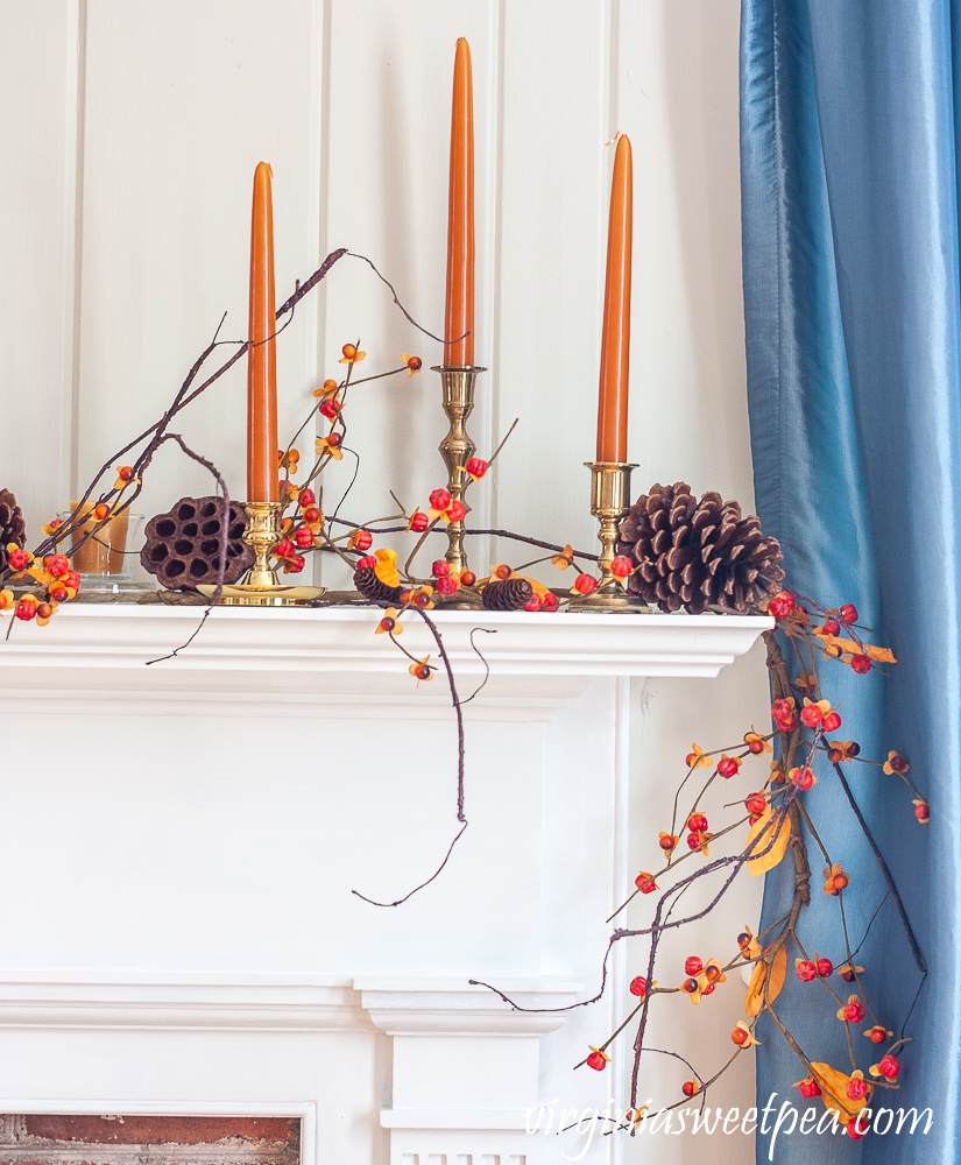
(1) Could you check if the glass votive holder is closer to the camera than 60 centimetres?
Solution: Nope.
(2) What is the distance between the camera and the orange taper candle at (261, 348)? Round it. Spell it out.
Solution: Seventy-five centimetres.
(3) Roughly how far is the brass candlestick at (457, 468) from the brown lotus seed pod at (195, 544) in the actual scene? Round it. Spell it out.
Solution: Twenty centimetres.
(4) Looking at this photo, what's the depth of the brown lotus seed pod at (195, 544)? Round it. Spell it out.
Solution: Seventy-seven centimetres.
(5) Depth-wise, which is further back, the large pine cone at (698, 552) or the point at (255, 726)?
Solution: The point at (255, 726).
(6) Looking at this photo, what's the depth of the brass candlestick at (457, 468)? Round it. Spell it out.
Solution: Eighty-four centimetres.
(7) is the camera less than 60 centimetres away from the point at (535, 253)
Solution: Nope.
